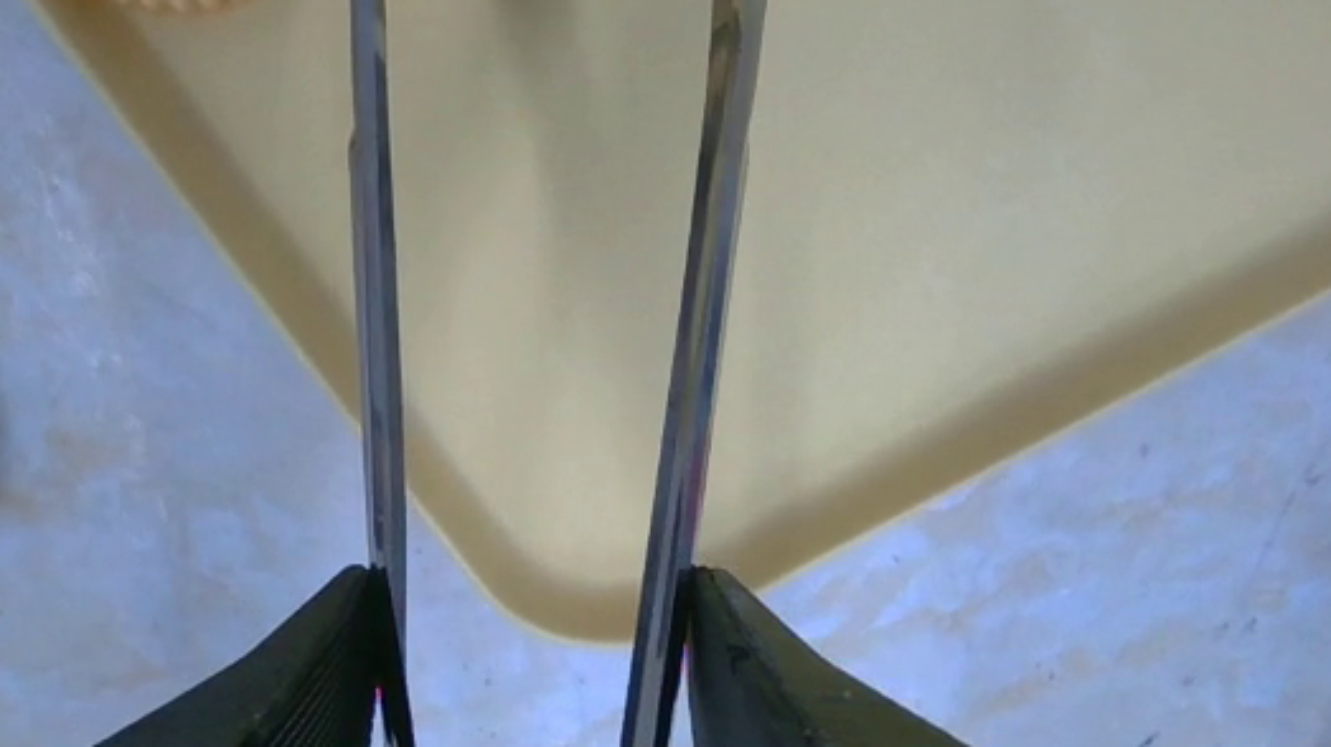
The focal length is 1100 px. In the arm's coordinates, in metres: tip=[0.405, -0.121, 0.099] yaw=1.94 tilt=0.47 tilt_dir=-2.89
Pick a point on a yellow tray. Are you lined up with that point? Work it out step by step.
Yellow tray: at (1088, 151)
Where the gripper would land: (511, 398)
Error right in the image ≈ 0.108 m
Error up in the image ≈ 0.048 m
Image right, in the arm's axes = (cos(yaw), sin(yaw)) = (cos(1.94), sin(1.94)) = (-0.361, 0.933)
Image up, in the arm's axes = (-sin(yaw), cos(yaw)) = (-0.933, -0.361)
Move = error right * image right + error up * image up = 0.108 * (-0.361, 0.933) + 0.048 * (-0.933, -0.361) = (-0.084, 0.083) m
Target = tip + move = (0.405, -0.121) + (-0.084, 0.083) = (0.321, -0.038) m
Distance to move = sqrt((-0.084)^2 + 0.083^2) = 0.118 m
Lined up (within 0.02 m)? 0.118 >= 0.02, so no
